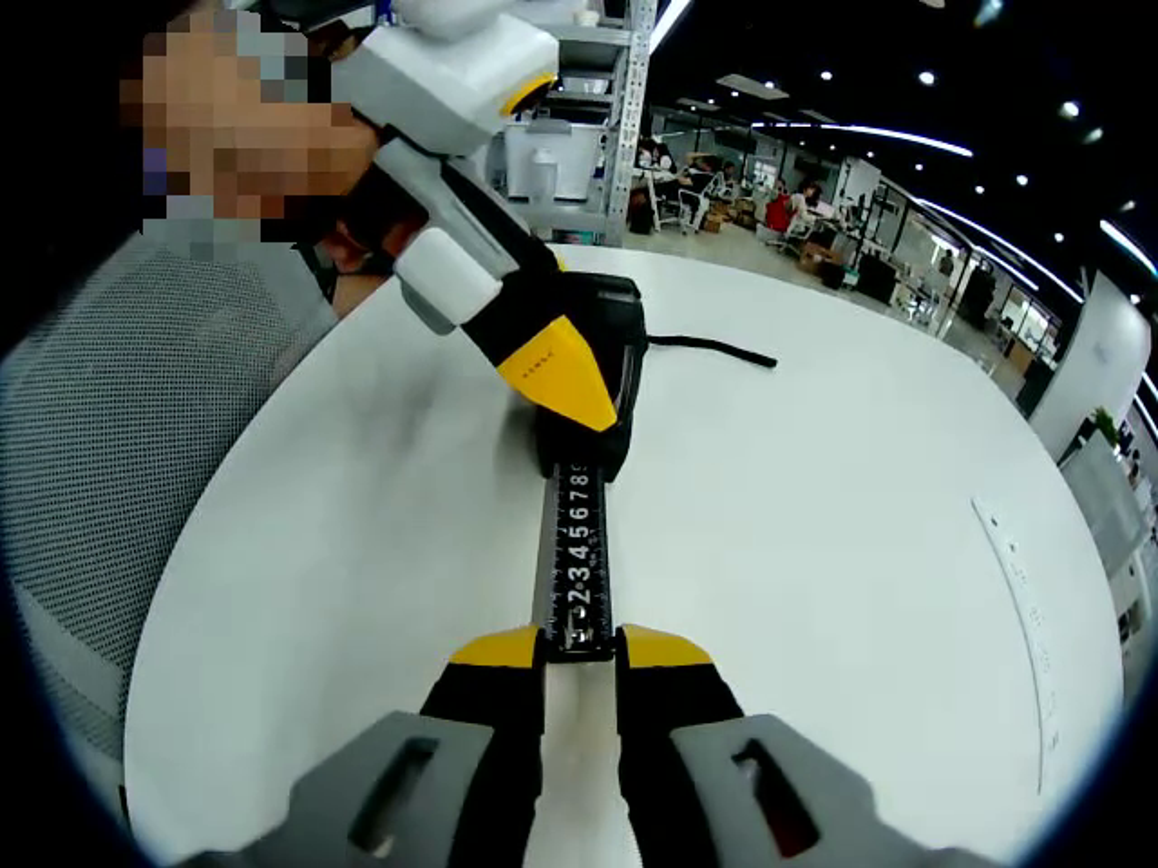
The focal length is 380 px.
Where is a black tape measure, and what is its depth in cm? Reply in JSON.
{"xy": [581, 632], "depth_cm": 11.6}
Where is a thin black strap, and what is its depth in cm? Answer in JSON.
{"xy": [762, 360], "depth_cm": 28.6}
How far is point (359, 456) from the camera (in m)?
0.181
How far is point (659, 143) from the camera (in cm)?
316.7
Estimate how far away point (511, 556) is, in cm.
15.3
